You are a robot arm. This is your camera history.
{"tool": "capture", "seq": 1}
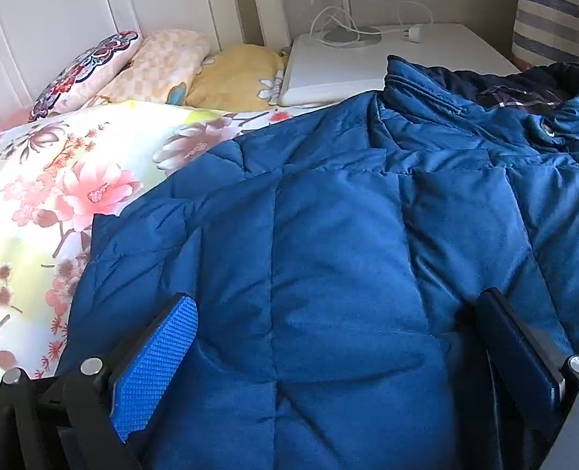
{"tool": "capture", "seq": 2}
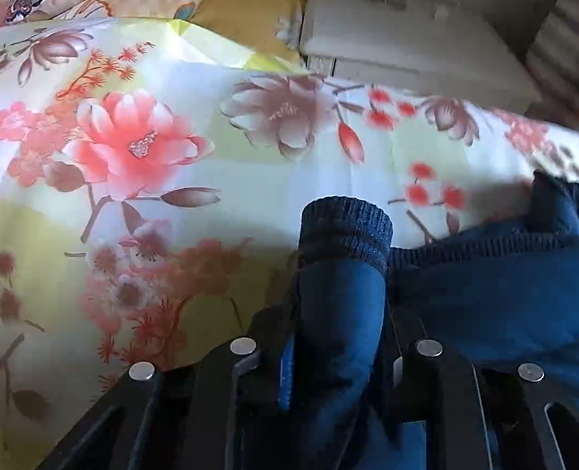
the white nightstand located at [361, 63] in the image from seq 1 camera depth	64.3 cm
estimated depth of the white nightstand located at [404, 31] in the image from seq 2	57.8 cm
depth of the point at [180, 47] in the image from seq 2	21.4 cm
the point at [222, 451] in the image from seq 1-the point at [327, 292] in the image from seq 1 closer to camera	The point at [222, 451] in the image from seq 1
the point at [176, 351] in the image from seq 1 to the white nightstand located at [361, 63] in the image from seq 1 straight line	70.7 cm
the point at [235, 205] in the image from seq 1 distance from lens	16.0 cm
